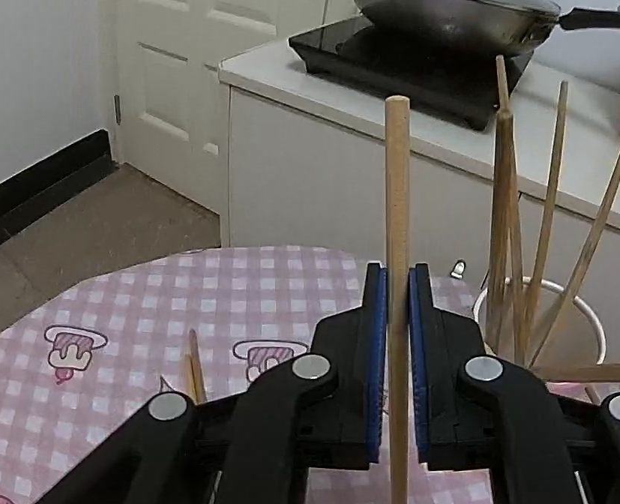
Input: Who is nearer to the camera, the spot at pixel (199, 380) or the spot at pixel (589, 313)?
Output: the spot at pixel (589, 313)
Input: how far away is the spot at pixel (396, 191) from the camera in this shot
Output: ~114 millimeters
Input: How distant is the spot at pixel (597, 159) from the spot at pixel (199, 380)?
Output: ~495 millimeters
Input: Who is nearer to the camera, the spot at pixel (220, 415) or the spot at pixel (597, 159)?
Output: the spot at pixel (220, 415)
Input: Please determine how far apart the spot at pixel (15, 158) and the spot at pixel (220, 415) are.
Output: ~1674 millimeters
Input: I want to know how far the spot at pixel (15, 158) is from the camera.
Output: ~1368 millimeters
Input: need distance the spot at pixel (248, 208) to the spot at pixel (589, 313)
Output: ~507 millimeters
